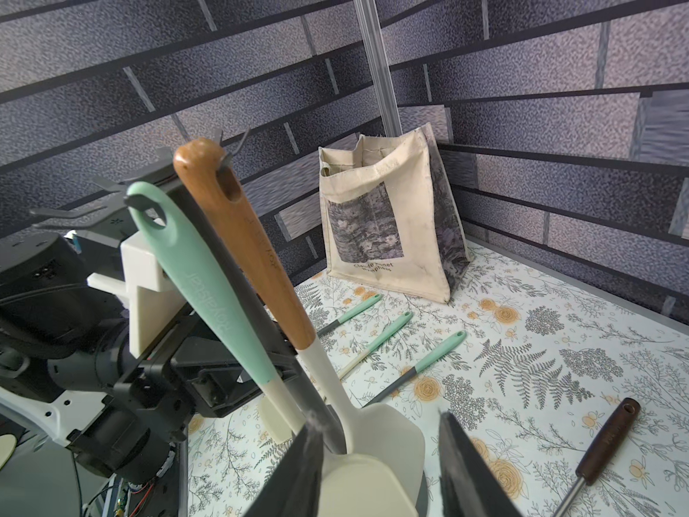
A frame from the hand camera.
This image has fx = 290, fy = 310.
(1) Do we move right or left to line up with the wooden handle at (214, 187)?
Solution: left
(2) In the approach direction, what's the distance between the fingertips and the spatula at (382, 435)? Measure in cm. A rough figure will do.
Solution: 12 cm
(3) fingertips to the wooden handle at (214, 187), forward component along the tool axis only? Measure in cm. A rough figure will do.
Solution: 7 cm
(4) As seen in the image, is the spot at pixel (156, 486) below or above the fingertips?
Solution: below
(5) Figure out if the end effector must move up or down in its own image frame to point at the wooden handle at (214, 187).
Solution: up
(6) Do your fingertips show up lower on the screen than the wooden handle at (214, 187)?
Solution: yes
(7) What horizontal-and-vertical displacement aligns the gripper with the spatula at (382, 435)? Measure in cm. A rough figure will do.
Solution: right 0 cm, then down 18 cm
